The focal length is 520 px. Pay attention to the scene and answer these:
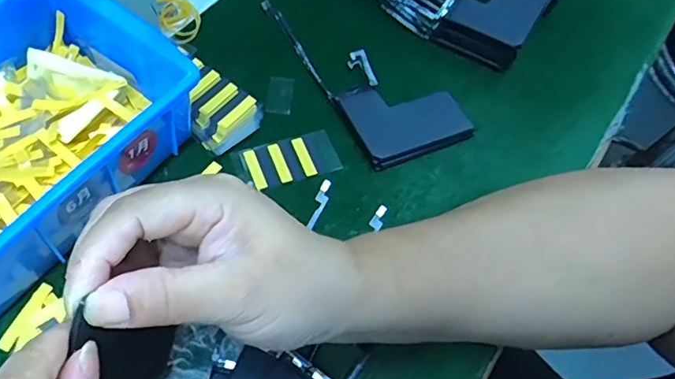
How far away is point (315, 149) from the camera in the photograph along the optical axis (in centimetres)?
34.5

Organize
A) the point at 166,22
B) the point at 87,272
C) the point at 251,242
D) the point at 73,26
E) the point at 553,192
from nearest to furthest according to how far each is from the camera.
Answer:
the point at 87,272, the point at 251,242, the point at 553,192, the point at 73,26, the point at 166,22

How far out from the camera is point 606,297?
0.264 m

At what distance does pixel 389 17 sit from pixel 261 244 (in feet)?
0.915

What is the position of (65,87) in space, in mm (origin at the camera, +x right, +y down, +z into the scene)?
(-172, -65, 305)

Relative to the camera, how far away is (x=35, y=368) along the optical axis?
142mm

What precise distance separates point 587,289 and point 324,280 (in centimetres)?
13.2

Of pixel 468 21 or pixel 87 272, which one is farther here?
pixel 468 21

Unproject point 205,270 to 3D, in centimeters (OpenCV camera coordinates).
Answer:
(-4.9, 3.0, 18.3)

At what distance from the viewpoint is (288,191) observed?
327mm

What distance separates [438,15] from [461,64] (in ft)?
0.133

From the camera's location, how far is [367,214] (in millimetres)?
328

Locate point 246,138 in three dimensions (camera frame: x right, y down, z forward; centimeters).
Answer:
(-6.1, -3.3, 33.4)

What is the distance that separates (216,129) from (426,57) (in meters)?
0.174

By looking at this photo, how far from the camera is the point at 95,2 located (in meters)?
0.290

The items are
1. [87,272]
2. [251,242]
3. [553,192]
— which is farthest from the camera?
[553,192]

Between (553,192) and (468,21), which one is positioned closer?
(553,192)

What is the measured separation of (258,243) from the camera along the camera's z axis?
19.3 cm

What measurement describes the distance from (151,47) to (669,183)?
28.4cm

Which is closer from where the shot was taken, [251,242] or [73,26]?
[251,242]

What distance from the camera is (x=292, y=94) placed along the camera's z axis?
365 mm

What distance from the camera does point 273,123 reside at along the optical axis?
1.157 ft

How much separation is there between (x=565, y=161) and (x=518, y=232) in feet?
0.481
